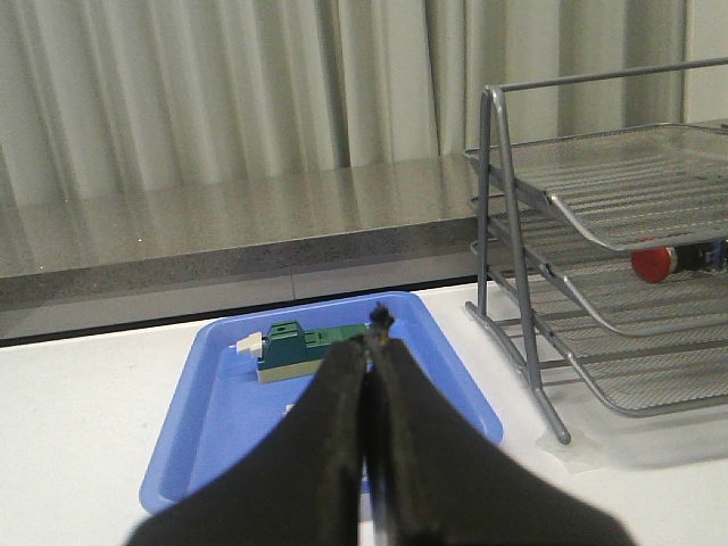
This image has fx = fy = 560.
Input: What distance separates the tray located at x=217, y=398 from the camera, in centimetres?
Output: About 54.5 centimetres
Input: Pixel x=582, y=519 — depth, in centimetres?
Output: About 6.1 centimetres
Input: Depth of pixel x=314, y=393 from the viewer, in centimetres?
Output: About 9.5 centimetres
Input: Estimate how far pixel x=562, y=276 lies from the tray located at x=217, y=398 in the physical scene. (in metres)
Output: About 0.343 metres
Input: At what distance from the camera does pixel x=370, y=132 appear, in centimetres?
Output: About 127.0 centimetres
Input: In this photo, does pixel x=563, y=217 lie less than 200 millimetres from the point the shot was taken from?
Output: No
